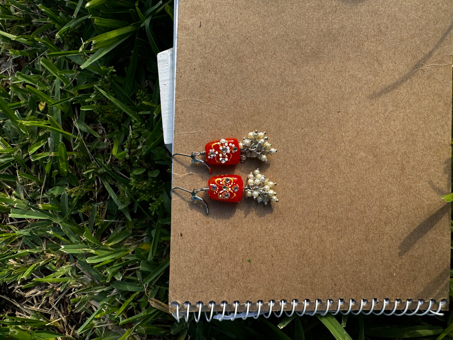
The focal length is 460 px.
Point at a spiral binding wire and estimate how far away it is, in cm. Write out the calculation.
Position in the image: (305, 312)
Edges: (174, 312), (443, 303)
Span in pixels = √((443 − 174)² + (312 − 303)²) = 269 px
True span ≈ 14.2 cm
Distance from the camera = focal length × true span ÷ span in pixels = 460 × 14.2 ÷ 269 = 24.3 cm
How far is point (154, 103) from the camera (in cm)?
26.0
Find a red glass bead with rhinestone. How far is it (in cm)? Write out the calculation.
Position in the image: (226, 188)
Edges: (208, 187), (242, 188)
Span in pixels = √((242 − 208)² + (188 − 187)²) = 34 px
True span ≈ 1.7 cm
Distance from the camera = focal length × true span ÷ span in pixels = 460 × 1.7 ÷ 34 = 23.0 cm
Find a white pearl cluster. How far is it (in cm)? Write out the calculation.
Position in the image: (256, 146)
Edges: (239, 146), (276, 150)
Span in pixels = √((276 − 239)² + (150 − 146)²) = 37 px
True span ≈ 1.9 cm
Distance from the camera = focal length × true span ÷ span in pixels = 460 × 1.9 ÷ 37 = 23.6 cm
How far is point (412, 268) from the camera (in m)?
0.243
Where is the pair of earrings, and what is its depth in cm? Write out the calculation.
Position in the image: (235, 181)
Edges: (171, 190), (276, 151)
Span in pixels = √((276 − 171)² + (190 − 151)²) = 112 px
True span ≈ 5.8 cm
Distance from the camera = focal length × true span ÷ span in pixels = 460 × 5.8 ÷ 112 = 23.8 cm
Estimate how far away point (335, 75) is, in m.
0.244
